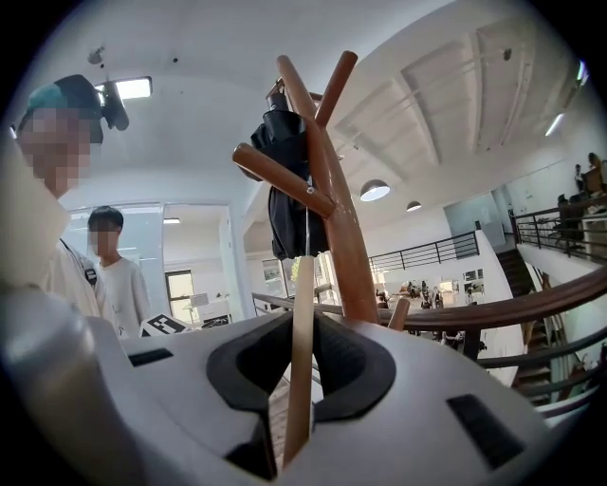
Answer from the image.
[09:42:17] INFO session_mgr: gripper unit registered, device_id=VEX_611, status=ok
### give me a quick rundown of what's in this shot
A fisheye view over a gripper shows a folded black umbrella by a brown wooden rack with angled pegs, two people with blurred faces on the left, and a white indoor space with railings and stairs on the right.

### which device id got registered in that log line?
The registered device id is VEX_611.

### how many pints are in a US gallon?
There are 8 US pints in a US gallon.

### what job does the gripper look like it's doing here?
It seems to be hanging a folded black umbrella on a wooden rack, or taking it off.

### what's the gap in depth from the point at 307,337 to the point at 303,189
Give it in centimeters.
About 2.5 centimeters.

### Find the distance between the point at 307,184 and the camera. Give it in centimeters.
About 11.9 centimeters.

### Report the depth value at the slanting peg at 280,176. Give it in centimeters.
About 9.8 centimeters.

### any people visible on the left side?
Yes, two people.

